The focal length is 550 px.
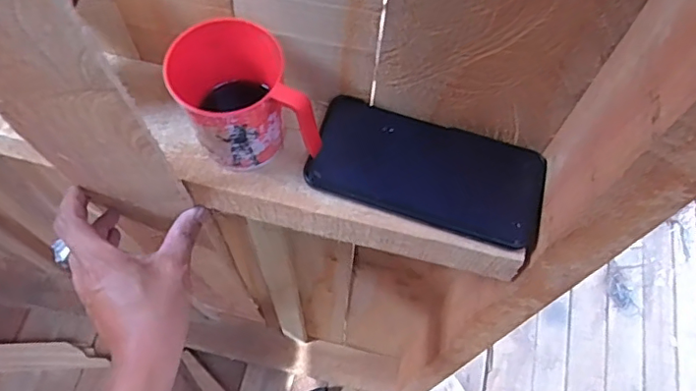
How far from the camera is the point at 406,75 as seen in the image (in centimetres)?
37.6

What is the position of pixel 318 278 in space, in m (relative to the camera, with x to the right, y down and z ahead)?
(-0.045, 0.124, 0.826)

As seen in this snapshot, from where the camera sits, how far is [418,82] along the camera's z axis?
0.38 meters

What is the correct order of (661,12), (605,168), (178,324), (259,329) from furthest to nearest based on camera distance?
(259,329), (178,324), (605,168), (661,12)

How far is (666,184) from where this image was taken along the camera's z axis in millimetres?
261

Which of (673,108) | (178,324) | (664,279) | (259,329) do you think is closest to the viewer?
(673,108)

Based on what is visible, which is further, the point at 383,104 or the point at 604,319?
the point at 604,319

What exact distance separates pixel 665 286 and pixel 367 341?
800 mm

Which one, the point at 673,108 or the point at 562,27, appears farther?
the point at 562,27

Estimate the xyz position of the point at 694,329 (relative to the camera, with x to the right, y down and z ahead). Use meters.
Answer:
(0.858, 0.332, 1.365)

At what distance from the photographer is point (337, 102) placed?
405mm

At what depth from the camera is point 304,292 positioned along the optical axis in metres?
0.93

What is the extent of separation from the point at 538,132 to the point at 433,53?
10.3cm

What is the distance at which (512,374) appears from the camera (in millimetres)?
1305

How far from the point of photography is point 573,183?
0.33 m

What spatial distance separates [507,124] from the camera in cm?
39.7

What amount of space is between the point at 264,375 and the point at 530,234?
1.05m

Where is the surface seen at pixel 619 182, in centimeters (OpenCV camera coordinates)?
(13.3, -0.6, 26.9)

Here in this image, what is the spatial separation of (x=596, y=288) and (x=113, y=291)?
51.03 inches

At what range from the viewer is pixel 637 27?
0.28 m

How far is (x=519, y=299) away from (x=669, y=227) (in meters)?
1.26

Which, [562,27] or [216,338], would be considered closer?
[562,27]

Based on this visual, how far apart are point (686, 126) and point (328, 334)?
1066mm
